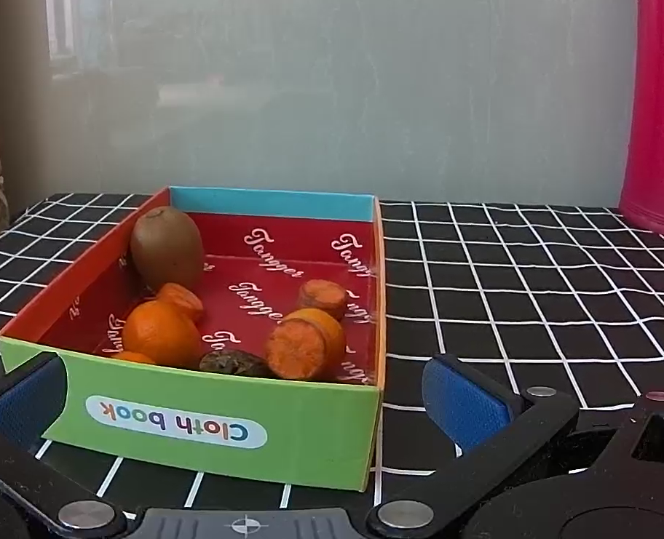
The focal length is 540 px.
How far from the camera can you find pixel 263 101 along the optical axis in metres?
0.583

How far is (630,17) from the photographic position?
516mm

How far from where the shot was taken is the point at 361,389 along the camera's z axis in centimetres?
19.4

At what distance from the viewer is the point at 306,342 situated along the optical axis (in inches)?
9.76

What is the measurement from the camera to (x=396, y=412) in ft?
0.887

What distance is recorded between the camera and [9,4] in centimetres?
53.8

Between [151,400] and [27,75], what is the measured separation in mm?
569

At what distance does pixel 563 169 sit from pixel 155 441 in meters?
0.547

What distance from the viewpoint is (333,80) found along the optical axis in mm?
570

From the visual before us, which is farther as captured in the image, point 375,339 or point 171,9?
point 171,9

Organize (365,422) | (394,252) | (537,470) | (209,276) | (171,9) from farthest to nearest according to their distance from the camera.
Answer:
1. (171,9)
2. (394,252)
3. (209,276)
4. (365,422)
5. (537,470)

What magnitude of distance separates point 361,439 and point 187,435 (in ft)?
0.231

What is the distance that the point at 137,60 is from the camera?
569 mm

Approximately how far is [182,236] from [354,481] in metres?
0.198

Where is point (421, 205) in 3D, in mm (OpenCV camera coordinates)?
(95, -66, 569)

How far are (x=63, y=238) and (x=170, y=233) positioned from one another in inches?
7.50

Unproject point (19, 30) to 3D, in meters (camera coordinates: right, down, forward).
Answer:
(-0.387, -0.301, 0.553)

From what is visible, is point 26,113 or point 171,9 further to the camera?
point 26,113

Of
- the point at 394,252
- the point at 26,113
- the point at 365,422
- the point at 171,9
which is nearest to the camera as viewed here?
the point at 365,422

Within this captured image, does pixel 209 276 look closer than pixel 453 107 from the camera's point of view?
Yes

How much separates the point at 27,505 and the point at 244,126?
0.574 m

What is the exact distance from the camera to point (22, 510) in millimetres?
58

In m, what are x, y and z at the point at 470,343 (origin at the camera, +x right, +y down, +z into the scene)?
(0.088, 0.047, 0.333)
